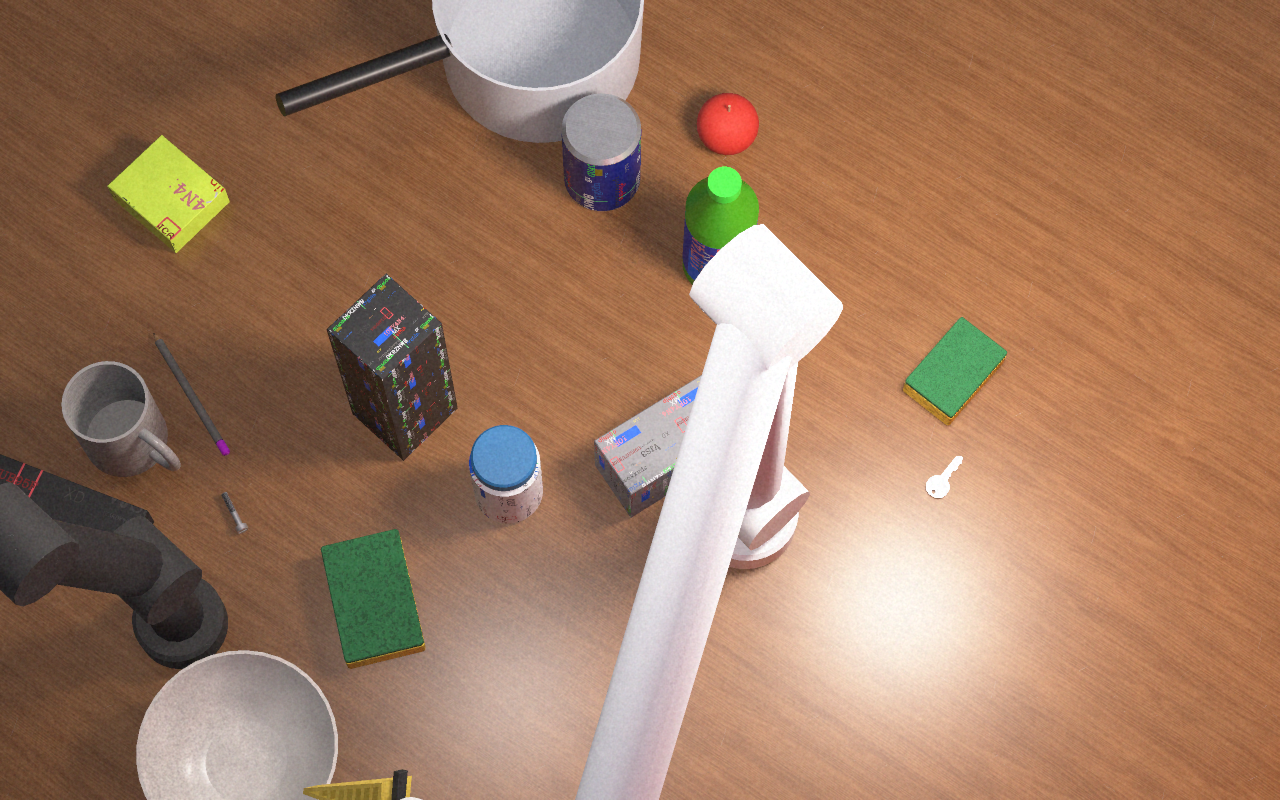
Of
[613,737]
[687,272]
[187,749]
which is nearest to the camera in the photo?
[613,737]

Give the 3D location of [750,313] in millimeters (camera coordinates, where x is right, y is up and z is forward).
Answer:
(76, 60, 1681)

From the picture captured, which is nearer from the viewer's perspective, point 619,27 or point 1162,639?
point 1162,639

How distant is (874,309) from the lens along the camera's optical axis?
7.566ft

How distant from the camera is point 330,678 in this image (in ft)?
7.151

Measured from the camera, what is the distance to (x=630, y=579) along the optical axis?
221.3 cm

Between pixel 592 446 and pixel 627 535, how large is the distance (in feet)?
0.302

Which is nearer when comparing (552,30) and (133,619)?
(133,619)

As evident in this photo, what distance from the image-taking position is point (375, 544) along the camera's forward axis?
7.196ft

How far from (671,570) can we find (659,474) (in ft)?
1.575

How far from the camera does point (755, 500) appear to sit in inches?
82.08

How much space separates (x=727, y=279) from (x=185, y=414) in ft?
2.495

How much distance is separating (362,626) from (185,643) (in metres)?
0.157

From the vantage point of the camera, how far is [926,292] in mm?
2313

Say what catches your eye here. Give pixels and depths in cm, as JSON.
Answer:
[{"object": "can", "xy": [601, 152], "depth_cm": 223.9}, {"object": "box", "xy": [394, 366], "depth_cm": 205.3}]

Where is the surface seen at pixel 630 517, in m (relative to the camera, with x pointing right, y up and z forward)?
(-0.009, -0.108, 2.232)

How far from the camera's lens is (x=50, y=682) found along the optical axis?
2.177 meters

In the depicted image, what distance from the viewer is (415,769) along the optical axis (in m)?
2.152
